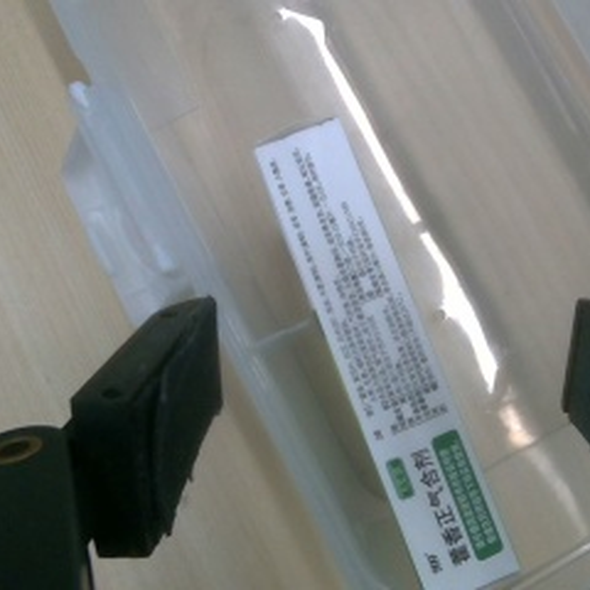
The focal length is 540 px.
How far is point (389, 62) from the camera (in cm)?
26.4
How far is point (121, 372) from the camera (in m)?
0.07
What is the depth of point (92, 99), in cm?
15.4
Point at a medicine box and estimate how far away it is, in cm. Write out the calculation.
Pixel: (382, 369)
Edge pixels: (342, 377), (426, 344)
Size in the image = sqrt((426 - 342)^2 + (377 - 344)^2) = 90 px
Real size ≈ 2.6 cm
Depth = focal length * real size / size in the image = 540 * 2.6 / 90 = 15.6 cm
